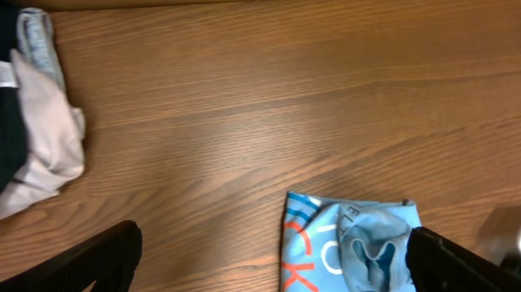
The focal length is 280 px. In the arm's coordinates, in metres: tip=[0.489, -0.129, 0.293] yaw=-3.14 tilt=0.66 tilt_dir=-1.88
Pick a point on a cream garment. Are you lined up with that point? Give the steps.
Cream garment: at (54, 120)
Where the gripper would land, going straight down: (223, 197)
Error right in the picture ≈ -0.175 m
Error up in the picture ≈ 0.078 m
Picture right, in the arm's axes = (cos(yaw), sin(yaw)) = (cos(-3.14), sin(-3.14)) = (-1.000, -0.002)
Picture up, in the arm's axes = (-sin(yaw), cos(yaw)) = (0.002, -1.000)
Move = error right × picture right + error up × picture up = -0.175 × (-1.000, -0.002) + 0.078 × (0.002, -1.000) = (0.175, -0.078) m
Goal = tip + move = (0.489, -0.129) + (0.175, -0.078) = (0.664, -0.207) m
Distance to move = √(0.175² + (-0.078)²) = 0.192 m
Lined up (within 0.02 m)? 0.192 ≥ 0.02, so no
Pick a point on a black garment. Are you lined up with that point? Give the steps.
Black garment: at (14, 137)
Where the gripper would land, going straight down: (223, 197)
Error right in the picture ≈ -0.204 m
Error up in the picture ≈ 0.058 m
Picture right, in the arm's axes = (cos(yaw), sin(yaw)) = (cos(-3.14), sin(-3.14)) = (-1.000, -0.002)
Picture up, in the arm's axes = (-sin(yaw), cos(yaw)) = (0.002, -1.000)
Move = error right × picture right + error up × picture up = -0.204 × (-1.000, -0.002) + 0.058 × (0.002, -1.000) = (0.204, -0.058) m
Goal = tip + move = (0.489, -0.129) + (0.204, -0.058) = (0.693, -0.187) m
Distance to move = √(0.204² + (-0.058)²) = 0.212 m
Lined up (within 0.02 m)? 0.212 ≥ 0.02, so no
